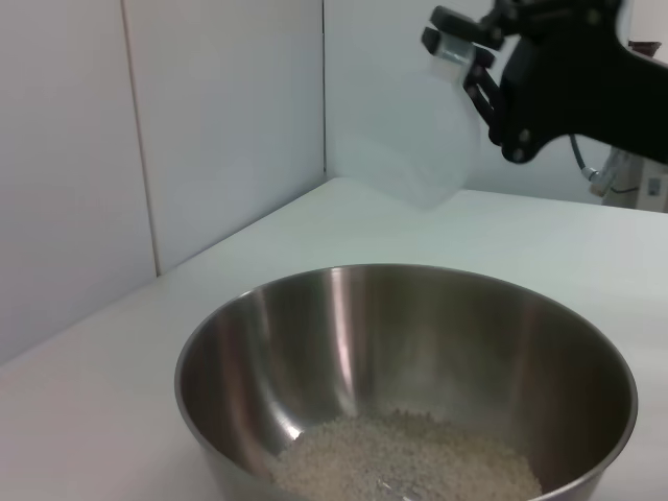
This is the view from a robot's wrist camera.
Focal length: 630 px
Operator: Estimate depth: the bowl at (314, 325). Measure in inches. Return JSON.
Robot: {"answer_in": 16.0}
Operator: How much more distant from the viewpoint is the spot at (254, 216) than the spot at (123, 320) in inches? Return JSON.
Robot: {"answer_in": 9.0}
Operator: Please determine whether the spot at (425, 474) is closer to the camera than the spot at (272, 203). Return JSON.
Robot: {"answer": true}
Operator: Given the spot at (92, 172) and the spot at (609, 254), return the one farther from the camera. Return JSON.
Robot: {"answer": "spot at (609, 254)"}
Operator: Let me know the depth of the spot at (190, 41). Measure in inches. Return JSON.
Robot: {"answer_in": 23.6}
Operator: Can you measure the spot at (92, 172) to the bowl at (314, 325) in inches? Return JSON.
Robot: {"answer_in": 9.5}
